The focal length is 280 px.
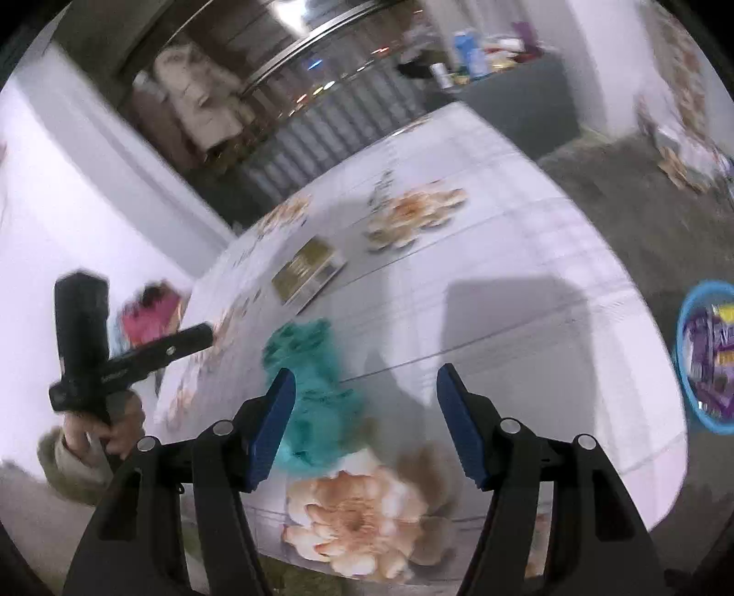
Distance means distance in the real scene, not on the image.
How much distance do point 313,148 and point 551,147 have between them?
6.415 ft

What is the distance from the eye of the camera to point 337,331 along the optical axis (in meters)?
0.24

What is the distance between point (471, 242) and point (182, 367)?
471mm

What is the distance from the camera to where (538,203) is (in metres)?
0.20

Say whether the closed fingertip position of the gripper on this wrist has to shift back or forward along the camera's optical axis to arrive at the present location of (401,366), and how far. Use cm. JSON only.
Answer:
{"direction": "forward", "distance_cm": 5.7}

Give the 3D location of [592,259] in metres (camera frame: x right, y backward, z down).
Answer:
(0.155, -0.144, -0.030)

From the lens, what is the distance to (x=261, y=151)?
2161 millimetres

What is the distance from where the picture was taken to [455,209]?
0.25 metres

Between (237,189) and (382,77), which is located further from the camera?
(237,189)

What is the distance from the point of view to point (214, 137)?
1466 mm

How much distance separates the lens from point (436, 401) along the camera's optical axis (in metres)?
0.16

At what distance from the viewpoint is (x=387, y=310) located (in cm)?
22.5

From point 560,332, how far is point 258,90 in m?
2.57

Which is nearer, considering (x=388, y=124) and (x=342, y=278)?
(x=342, y=278)

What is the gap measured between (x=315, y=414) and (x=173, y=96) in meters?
2.16

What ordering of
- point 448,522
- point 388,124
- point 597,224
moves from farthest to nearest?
point 388,124 → point 597,224 → point 448,522

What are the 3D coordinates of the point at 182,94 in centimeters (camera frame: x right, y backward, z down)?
(-117.4, -117.3, -136.1)

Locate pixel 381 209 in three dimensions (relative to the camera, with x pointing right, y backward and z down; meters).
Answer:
(0.022, -0.323, -0.111)

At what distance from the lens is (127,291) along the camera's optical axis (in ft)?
4.16

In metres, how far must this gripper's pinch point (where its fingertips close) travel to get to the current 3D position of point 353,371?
0.08

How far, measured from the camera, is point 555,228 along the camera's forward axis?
6.88 inches

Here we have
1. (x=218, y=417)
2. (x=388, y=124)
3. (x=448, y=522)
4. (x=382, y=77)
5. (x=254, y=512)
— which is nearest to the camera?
(x=448, y=522)

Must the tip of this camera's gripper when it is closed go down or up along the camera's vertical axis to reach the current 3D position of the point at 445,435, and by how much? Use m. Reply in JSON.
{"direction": "down", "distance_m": 0.037}

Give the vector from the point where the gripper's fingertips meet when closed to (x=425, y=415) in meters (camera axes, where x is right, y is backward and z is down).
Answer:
(0.035, -0.027, 0.029)

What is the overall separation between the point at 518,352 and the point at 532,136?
1109 millimetres

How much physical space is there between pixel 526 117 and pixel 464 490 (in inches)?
45.73

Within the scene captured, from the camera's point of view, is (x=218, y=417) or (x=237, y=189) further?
(x=237, y=189)
